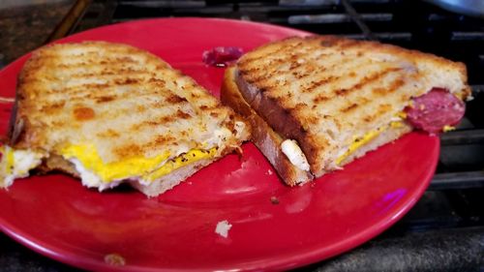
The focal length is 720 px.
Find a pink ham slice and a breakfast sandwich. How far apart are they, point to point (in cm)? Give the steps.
Pink ham slice: pixel (435, 110), depth ≈ 37.1 cm
Breakfast sandwich: pixel (339, 100), depth ≈ 36.4 cm
Difference in the image plane ≈ 5.0 cm
Depth difference = 37.1 - 36.4 = 0.7 cm
Distance = sqrt(difference in the image plane^2 + depth difference^2) = sqrt(5.0^2 + 0.7^2) = 5.0 cm
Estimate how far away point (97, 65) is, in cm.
37.8
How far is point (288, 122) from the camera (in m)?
0.351
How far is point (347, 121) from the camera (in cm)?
35.1
